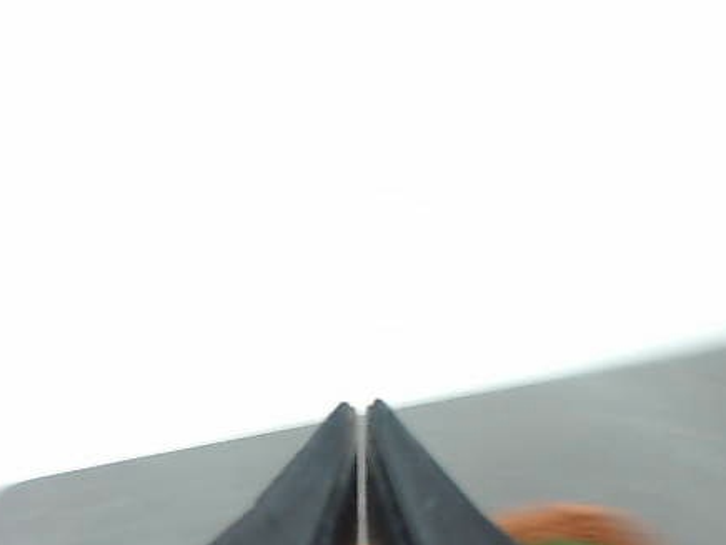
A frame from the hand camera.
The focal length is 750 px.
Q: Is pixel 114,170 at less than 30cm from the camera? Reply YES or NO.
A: NO
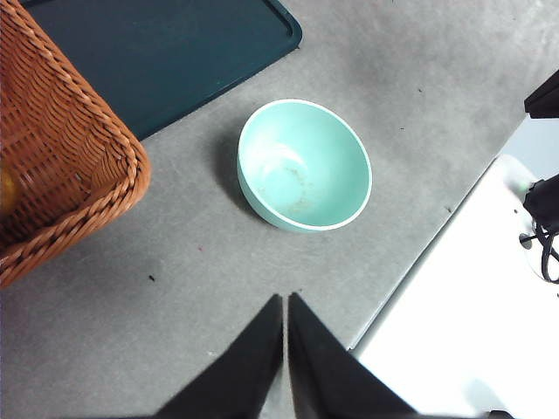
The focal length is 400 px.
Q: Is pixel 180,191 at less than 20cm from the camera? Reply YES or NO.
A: NO
